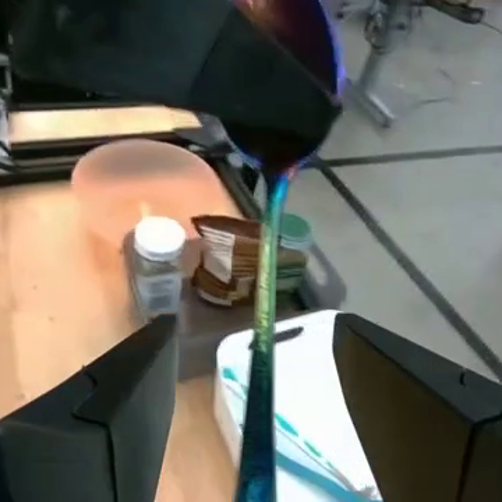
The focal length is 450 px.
Query: Operator check: the jar at pixel (161, 236) left or right of TCP?
Result: Left.
Query: How much more forward travel do the fingers need to be level with the jar at pixel (161, 236)?
Result: Approx. 29.0 centimetres.
